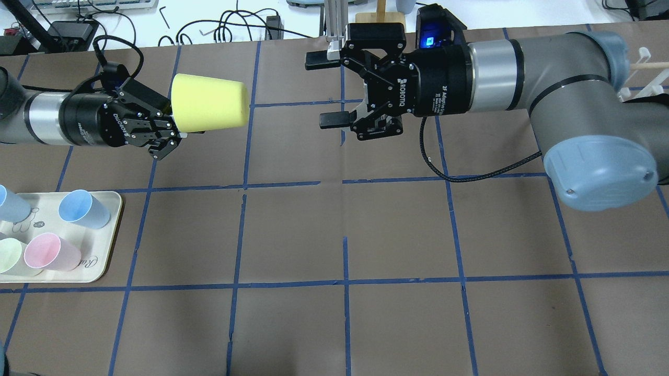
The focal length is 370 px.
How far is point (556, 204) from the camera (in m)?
0.832
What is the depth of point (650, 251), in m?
0.777
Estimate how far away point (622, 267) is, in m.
0.770
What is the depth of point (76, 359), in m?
0.748
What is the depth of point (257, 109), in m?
0.977
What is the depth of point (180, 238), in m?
0.843
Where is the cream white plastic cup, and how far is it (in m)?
(12, 260), 0.773 m
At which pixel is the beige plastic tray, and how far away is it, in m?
(68, 236), 0.865 m
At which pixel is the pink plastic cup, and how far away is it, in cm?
(43, 250), 80.5 cm
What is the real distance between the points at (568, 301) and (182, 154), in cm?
94.7
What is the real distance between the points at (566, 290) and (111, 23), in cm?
157.9
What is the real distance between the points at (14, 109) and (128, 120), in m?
0.146
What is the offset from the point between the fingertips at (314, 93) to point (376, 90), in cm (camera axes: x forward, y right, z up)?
-1.9, 7.0, -0.1
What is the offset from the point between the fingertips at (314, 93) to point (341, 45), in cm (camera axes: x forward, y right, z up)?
-6.1, 3.1, 3.3
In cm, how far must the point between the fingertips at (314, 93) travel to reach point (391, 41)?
11.2
